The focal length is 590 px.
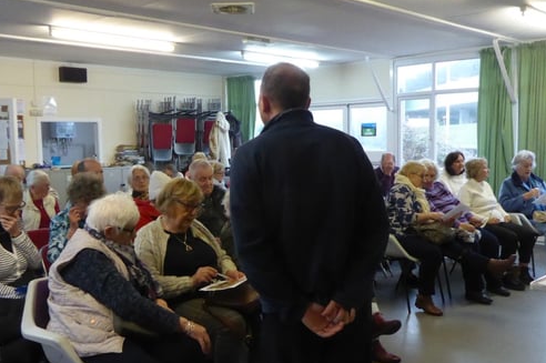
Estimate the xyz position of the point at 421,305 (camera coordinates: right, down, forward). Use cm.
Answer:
(116, 97, 460)

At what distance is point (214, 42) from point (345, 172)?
603 cm

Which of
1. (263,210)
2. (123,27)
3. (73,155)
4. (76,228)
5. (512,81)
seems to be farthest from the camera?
(73,155)

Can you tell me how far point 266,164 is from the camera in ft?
5.65

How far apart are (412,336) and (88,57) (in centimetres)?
631

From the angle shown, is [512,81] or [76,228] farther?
[512,81]

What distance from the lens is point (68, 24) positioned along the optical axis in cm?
626

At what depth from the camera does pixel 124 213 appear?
2463 mm

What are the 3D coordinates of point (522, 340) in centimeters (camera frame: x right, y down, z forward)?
(166, 106, 393)

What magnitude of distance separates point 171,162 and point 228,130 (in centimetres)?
112

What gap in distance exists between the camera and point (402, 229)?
189 inches

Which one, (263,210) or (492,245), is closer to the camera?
(263,210)

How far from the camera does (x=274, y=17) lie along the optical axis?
5.99m

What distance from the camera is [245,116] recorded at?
10527mm

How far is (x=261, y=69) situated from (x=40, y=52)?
3.50 m

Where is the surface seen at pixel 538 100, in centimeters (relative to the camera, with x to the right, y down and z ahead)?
(334, -101, 749)

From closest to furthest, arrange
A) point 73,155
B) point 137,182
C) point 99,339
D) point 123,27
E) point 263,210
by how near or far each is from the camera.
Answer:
point 263,210, point 99,339, point 137,182, point 123,27, point 73,155

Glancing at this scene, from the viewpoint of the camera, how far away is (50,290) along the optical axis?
2399 mm

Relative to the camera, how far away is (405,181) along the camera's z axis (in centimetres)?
484

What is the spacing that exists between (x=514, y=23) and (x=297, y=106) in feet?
18.2

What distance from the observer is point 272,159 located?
1.72 m

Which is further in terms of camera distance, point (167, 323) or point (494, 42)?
point (494, 42)

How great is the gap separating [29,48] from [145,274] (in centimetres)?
591
